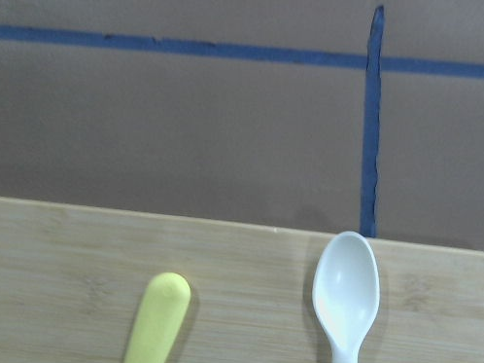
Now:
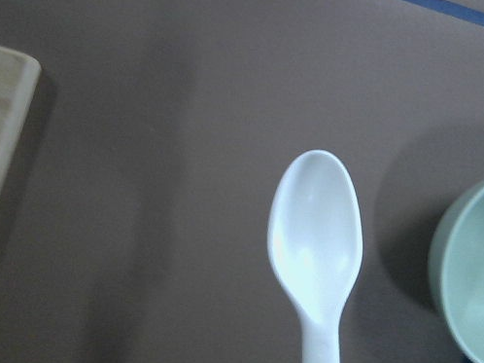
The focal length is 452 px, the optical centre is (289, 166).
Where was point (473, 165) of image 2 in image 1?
out of view
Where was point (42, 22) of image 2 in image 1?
[479, 214]
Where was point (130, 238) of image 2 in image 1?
out of view
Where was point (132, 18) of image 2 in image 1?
out of view
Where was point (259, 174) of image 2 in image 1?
out of view
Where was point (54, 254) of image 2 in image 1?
out of view
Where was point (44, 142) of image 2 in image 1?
out of view
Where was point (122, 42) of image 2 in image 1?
out of view
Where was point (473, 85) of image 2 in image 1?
out of view
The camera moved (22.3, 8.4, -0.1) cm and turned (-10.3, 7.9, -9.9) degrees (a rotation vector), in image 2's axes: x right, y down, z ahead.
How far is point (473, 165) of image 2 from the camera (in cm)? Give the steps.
In image 1: out of view, so can't triangulate
Depth ≈ 33.0 cm
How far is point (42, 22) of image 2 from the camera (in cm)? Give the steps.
In image 1: (479, 214)
Lens distortion: small
Corrected for the turn = (479, 214) rotated by (10.3, -7.9, 9.9) degrees = (405, 158)
Disparity in x = 405 - 42 = 363 px
Pixels from centre = 405 - 289 = 116 px
Depth = (focal length × move right - pixels from centre × move ahead) / disparity = (452 × 22.3 - 116 × (-0.1)) / 363 = (10079.6 - (-11.6)) / 363 = 10091.2 / 363 = 27.8 cm
